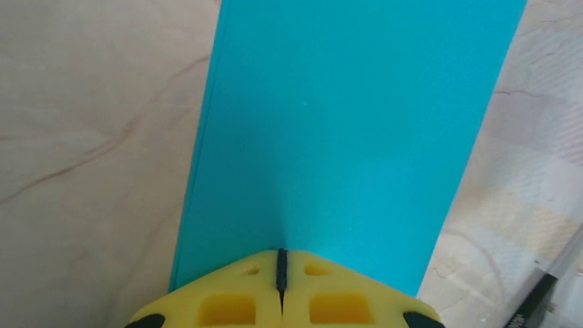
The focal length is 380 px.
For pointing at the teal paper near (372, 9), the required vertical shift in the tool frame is up.
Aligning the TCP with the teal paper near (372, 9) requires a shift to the right.
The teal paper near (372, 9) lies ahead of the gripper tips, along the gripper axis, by 2.2 cm.
